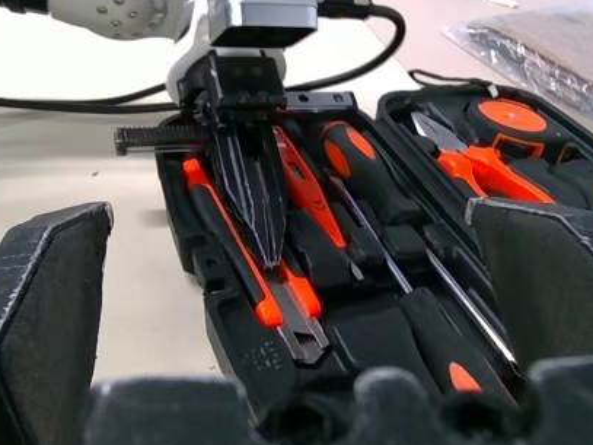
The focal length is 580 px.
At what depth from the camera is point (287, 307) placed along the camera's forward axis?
9.66 inches

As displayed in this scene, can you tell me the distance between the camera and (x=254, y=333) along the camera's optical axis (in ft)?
0.776

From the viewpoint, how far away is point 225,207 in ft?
0.919

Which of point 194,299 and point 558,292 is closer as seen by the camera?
point 558,292

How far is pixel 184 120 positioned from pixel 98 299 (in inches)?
9.25

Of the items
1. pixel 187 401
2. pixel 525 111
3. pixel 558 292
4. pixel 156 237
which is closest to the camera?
pixel 187 401

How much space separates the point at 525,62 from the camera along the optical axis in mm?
500

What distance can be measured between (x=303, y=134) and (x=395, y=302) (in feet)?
0.407

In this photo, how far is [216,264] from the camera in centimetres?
25.5

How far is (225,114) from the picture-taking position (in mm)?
272

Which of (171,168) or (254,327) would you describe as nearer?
(254,327)

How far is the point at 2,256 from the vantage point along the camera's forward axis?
0.067 metres

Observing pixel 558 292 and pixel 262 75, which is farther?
pixel 262 75

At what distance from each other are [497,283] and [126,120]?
0.999 feet

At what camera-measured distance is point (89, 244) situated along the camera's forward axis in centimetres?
8.5

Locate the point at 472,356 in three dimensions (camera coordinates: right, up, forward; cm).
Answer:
(7.2, -5.4, 24.2)

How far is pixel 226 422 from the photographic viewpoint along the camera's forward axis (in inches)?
1.83

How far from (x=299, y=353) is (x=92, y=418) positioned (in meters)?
0.189

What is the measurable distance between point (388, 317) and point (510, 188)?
12.7 centimetres

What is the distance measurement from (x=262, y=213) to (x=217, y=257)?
0.029 metres

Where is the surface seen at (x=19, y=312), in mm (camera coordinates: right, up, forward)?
(-30, -10, 61)

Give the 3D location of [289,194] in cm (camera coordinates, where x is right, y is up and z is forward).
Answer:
(-0.4, 1.5, 29.8)

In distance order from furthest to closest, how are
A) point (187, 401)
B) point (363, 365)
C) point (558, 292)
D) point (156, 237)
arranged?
point (156, 237) → point (363, 365) → point (558, 292) → point (187, 401)
